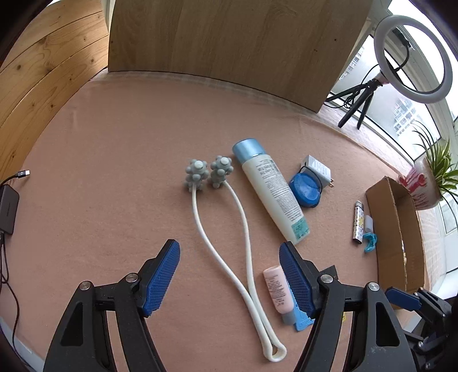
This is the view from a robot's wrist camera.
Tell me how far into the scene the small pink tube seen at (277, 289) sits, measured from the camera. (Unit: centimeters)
15.7 centimeters

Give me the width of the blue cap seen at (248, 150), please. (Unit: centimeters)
3.6 centimeters

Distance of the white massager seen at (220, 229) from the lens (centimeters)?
18.9 centimeters

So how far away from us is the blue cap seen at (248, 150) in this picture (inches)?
8.4 inches

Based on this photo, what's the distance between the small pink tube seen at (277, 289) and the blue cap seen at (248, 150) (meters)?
0.164 meters

